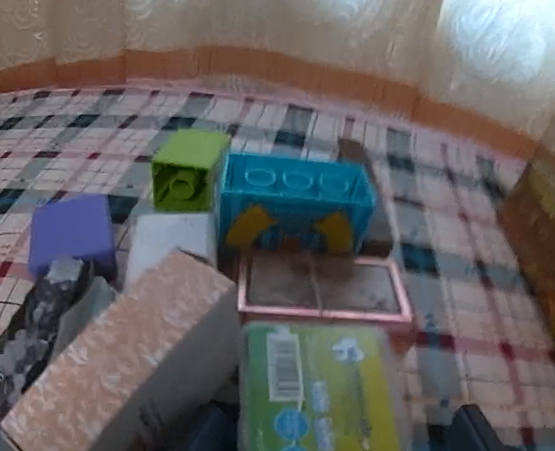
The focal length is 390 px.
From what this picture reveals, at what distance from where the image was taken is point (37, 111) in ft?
0.970

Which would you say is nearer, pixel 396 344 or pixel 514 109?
pixel 396 344

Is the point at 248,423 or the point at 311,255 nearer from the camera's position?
the point at 248,423

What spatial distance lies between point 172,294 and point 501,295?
0.174 meters

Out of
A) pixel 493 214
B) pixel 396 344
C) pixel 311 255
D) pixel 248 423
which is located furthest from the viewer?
pixel 493 214

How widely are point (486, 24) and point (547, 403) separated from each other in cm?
30.2

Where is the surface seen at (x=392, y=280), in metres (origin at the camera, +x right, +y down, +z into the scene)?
(0.049, 0.023, 0.156)

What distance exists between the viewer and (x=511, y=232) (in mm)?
225

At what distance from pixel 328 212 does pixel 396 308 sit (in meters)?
0.048

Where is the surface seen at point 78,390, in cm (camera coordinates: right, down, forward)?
(-5.0, 3.7, 7.9)

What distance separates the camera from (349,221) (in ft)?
0.523

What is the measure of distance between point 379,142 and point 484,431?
10.04 inches

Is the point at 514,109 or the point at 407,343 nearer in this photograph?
the point at 407,343

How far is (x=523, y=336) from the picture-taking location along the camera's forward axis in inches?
6.41

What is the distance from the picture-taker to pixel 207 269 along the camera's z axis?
0.375 feet

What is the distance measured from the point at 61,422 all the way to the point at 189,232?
0.318 feet

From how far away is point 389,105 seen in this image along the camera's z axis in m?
0.343

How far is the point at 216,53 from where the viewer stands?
0.348m

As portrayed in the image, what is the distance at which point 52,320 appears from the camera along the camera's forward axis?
10.7 centimetres

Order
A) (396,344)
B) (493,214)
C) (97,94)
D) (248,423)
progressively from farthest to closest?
(97,94) → (493,214) → (396,344) → (248,423)

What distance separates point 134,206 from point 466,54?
0.295m

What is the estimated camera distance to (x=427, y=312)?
16.7 cm

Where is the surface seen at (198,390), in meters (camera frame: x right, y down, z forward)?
(-0.025, 0.048, 0.107)
